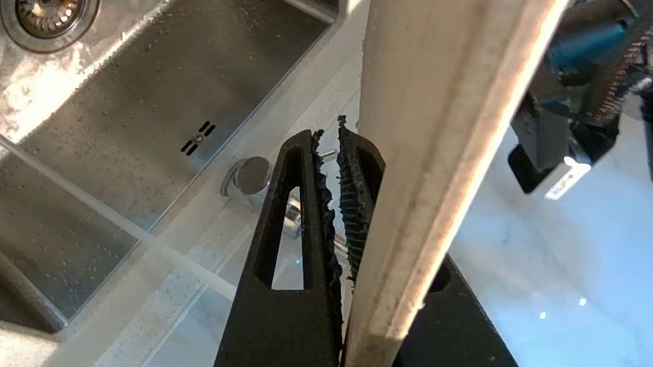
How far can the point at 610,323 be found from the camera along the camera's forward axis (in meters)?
0.586

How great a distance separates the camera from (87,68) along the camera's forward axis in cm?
54.9

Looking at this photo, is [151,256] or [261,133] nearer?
[151,256]

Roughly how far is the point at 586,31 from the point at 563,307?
41.8 cm

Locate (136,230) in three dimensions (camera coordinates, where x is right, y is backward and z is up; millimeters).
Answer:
(-150, -365, -37)

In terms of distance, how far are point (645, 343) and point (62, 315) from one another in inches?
25.24

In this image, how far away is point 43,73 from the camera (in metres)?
0.501

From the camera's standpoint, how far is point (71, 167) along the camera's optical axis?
1.687ft

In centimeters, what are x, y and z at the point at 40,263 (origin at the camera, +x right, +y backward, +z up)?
(-30.1, -47.6, -8.4)

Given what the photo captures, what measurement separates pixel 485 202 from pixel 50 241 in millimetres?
530

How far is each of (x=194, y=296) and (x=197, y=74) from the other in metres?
0.274

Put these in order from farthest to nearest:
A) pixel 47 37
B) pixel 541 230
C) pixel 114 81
pixel 541 230, pixel 114 81, pixel 47 37

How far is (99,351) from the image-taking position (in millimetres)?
512

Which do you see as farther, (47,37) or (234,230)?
(234,230)

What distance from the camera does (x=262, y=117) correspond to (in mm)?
566

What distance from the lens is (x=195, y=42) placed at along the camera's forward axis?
594 mm

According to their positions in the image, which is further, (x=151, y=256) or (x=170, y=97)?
(x=170, y=97)

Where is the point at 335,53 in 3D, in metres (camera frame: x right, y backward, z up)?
(0.010, -0.654, 0.181)

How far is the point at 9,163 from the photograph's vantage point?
0.506 metres

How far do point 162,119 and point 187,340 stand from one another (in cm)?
26.4

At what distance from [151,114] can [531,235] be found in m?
0.500

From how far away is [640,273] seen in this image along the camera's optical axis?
61.2 centimetres

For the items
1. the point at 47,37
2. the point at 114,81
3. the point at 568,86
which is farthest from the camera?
the point at 114,81
